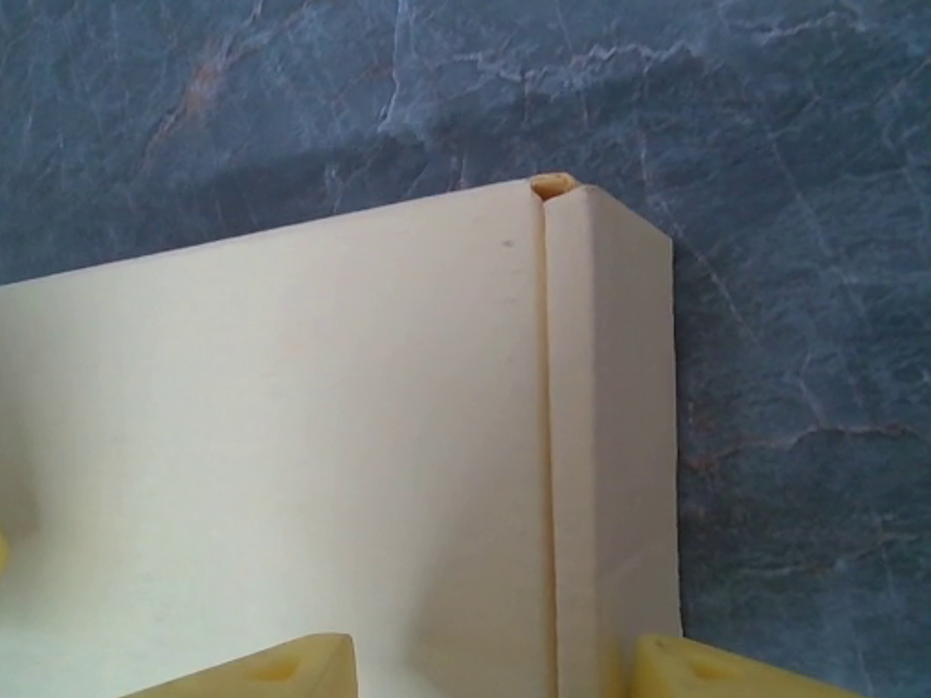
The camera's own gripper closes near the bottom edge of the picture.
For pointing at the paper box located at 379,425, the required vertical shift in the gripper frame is up.
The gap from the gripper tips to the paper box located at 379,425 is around 3.7 cm.
